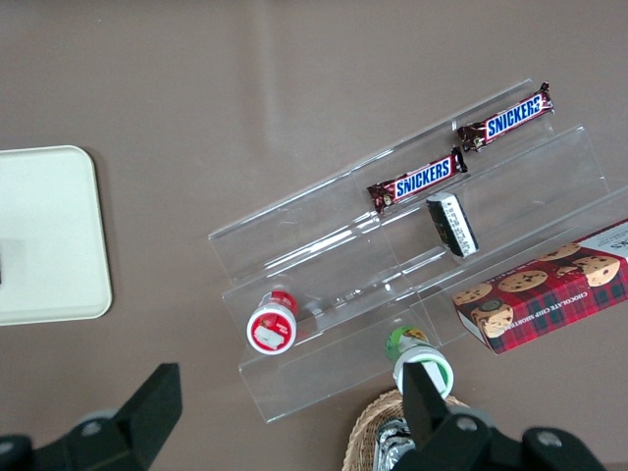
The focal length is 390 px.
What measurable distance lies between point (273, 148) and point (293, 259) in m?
0.164

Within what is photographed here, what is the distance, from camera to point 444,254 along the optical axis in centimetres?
57.5

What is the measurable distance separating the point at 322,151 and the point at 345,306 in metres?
0.229

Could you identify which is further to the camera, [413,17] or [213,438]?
[213,438]

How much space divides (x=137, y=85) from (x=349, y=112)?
30.2 cm

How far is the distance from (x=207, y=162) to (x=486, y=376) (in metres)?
0.531

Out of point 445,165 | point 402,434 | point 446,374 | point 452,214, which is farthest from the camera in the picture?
point 402,434

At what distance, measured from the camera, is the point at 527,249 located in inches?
22.35

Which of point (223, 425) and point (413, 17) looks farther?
point (223, 425)

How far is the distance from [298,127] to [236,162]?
0.338 feet

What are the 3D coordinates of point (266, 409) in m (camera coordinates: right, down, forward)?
(-0.067, 0.222, 0.489)

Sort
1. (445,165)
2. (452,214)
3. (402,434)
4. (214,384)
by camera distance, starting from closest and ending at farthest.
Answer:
(452,214)
(445,165)
(402,434)
(214,384)

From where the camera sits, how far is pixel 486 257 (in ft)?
1.854

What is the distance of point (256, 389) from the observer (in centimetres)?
49.6

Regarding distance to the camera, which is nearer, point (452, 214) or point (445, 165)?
point (452, 214)

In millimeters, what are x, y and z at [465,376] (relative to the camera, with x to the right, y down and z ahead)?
(225, 222, 605)

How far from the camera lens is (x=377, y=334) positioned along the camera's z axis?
47.4 centimetres

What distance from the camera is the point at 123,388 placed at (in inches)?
23.65

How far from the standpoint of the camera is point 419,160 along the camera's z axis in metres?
0.566

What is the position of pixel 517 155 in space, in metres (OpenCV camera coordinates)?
(0.282, -0.110, 0.559)

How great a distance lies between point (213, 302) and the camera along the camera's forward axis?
1.914 ft

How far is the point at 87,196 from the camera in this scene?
565 millimetres

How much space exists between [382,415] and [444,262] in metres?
0.254
